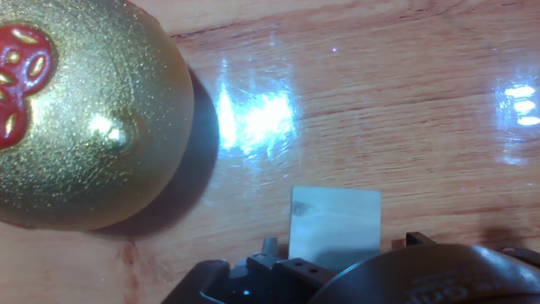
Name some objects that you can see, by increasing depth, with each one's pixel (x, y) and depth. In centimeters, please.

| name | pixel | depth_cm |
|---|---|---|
| gold glitter ball | [105, 122] | 15.9 |
| white square block | [332, 229] | 21.4 |

